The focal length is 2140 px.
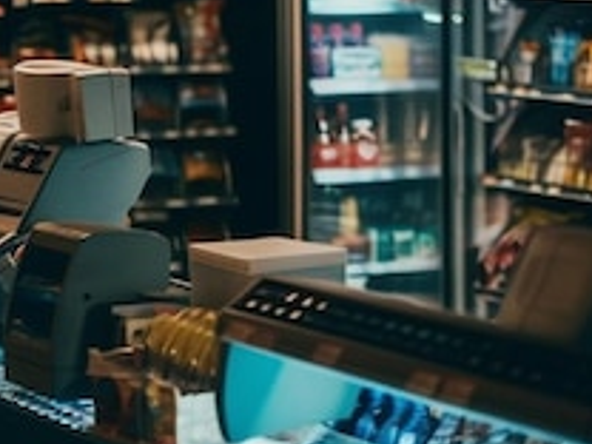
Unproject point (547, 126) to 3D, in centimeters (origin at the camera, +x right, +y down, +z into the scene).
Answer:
(96, -37, 822)

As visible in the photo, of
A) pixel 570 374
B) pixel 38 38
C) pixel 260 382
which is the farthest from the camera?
pixel 38 38

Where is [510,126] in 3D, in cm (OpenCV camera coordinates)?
(82, -36, 820)

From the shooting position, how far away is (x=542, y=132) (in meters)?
8.20

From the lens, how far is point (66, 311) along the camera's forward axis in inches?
168

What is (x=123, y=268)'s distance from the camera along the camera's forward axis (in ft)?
14.3

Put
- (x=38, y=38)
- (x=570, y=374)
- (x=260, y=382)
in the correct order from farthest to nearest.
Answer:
(x=38, y=38)
(x=260, y=382)
(x=570, y=374)

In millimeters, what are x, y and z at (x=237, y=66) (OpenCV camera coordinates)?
(-243, -645, 8885)

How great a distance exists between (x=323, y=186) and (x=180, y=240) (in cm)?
72

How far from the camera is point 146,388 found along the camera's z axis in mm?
3829

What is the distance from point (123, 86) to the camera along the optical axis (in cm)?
507

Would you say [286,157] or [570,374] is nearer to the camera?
[570,374]

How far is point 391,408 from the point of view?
3.86 meters

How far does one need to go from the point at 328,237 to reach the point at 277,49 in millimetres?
853

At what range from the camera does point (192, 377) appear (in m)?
3.88

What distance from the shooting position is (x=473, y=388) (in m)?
3.19

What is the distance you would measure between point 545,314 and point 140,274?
1.30 meters

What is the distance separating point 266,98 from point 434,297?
1120 millimetres

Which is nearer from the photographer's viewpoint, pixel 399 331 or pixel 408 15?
pixel 399 331

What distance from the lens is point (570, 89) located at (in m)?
7.79

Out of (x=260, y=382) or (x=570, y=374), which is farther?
(x=260, y=382)

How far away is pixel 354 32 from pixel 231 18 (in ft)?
1.69

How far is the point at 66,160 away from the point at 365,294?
1.50 m
